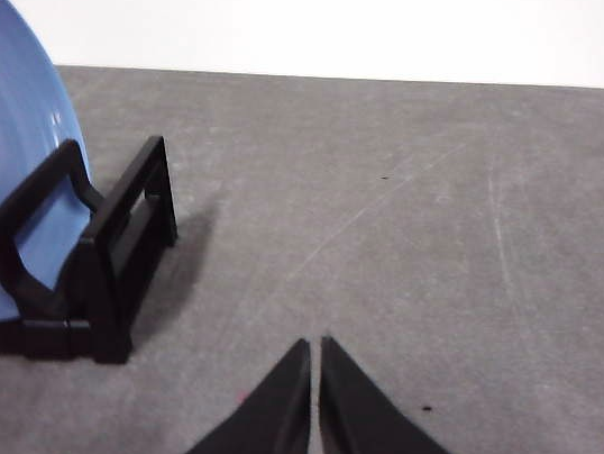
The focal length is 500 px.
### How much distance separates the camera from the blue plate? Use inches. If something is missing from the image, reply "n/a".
It's roughly 12.2 in from the lens.

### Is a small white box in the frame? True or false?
false

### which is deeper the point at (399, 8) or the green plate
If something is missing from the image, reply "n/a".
n/a

